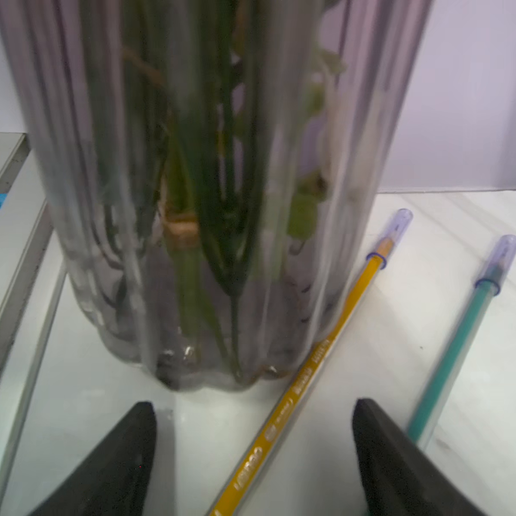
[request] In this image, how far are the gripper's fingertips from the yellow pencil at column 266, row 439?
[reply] 11 mm
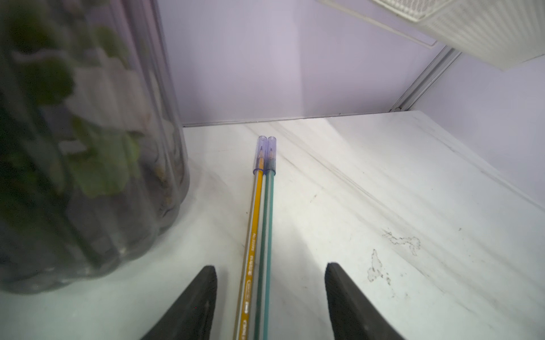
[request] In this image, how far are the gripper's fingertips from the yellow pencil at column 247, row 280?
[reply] 32 mm
